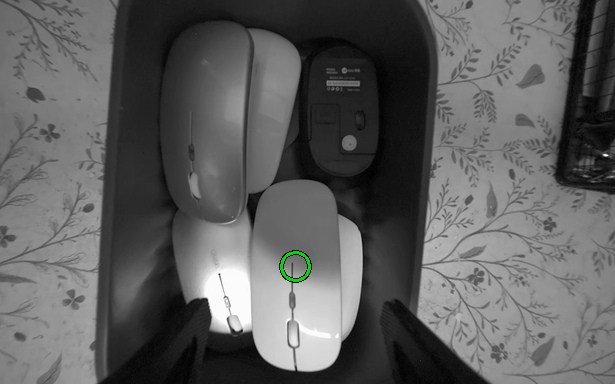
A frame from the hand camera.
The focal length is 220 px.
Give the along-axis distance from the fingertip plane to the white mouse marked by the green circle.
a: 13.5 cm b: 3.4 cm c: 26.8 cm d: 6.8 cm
b
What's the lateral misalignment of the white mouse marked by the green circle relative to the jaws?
0.3 cm left
